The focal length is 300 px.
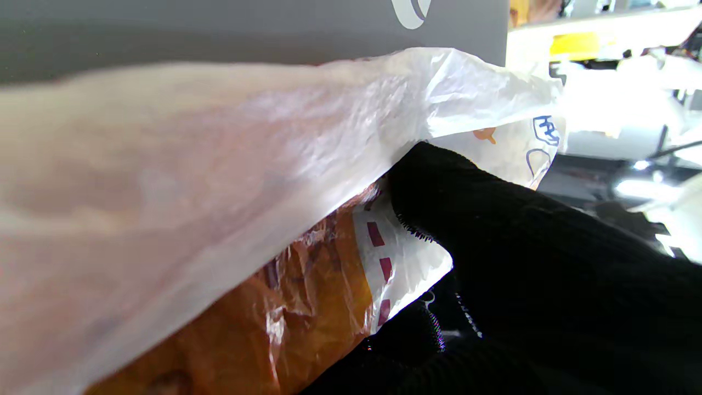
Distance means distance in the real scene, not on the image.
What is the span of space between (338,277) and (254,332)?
0.088 ft

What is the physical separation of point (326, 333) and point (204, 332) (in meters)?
0.03

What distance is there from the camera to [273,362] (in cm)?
6.6

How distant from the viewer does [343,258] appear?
0.287ft

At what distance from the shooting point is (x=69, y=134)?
0.169ft

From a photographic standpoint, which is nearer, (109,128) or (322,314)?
(109,128)

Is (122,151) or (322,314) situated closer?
(122,151)

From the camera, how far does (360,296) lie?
84 mm

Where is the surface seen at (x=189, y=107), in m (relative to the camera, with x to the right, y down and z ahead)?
(-0.031, -0.019, 0.061)

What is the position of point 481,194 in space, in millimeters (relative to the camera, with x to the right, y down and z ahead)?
(35, -1, 74)

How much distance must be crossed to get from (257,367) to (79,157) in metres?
0.05

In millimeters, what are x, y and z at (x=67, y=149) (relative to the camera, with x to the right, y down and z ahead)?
(-48, -9, 51)

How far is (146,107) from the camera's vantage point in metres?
0.06

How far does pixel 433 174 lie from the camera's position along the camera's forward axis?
0.09m

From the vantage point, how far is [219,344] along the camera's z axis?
0.06m

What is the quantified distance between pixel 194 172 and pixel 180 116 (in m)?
0.01

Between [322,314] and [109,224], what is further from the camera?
[322,314]

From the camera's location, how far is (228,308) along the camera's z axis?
0.208ft

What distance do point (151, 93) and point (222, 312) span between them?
1.82 inches

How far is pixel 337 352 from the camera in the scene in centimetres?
7.4
